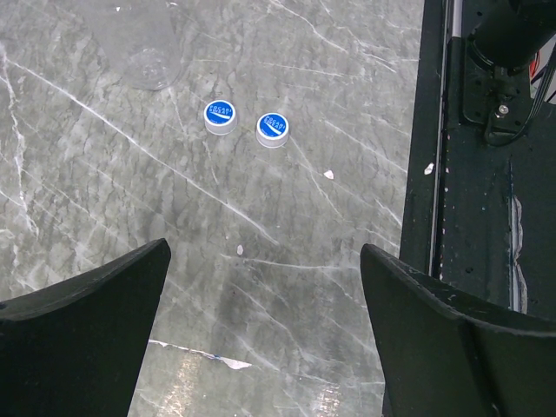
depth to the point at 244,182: 30.6 centimetres
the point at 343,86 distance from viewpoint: 34.8 centimetres
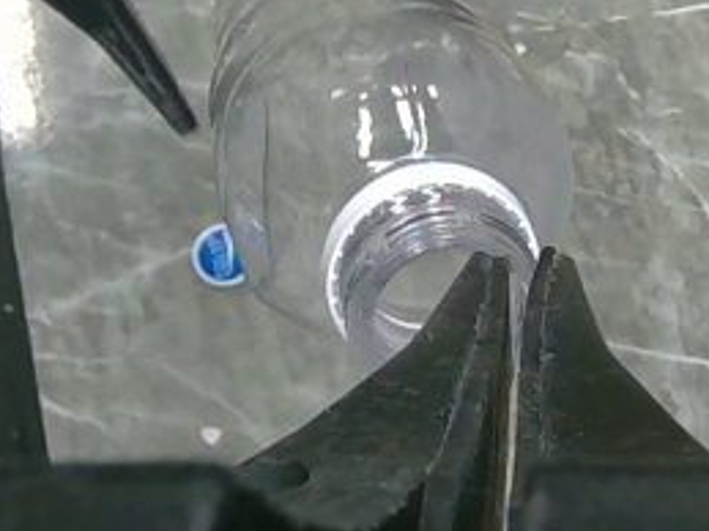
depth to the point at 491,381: 9.9 centimetres
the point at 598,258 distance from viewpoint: 55.3 centimetres
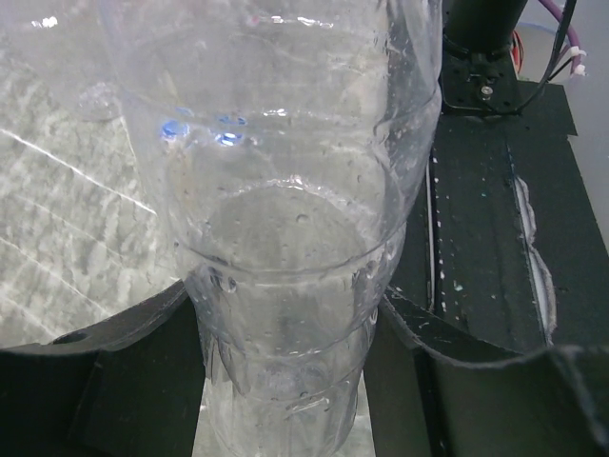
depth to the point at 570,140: 31.1 centimetres
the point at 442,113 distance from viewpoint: 32.9 centimetres
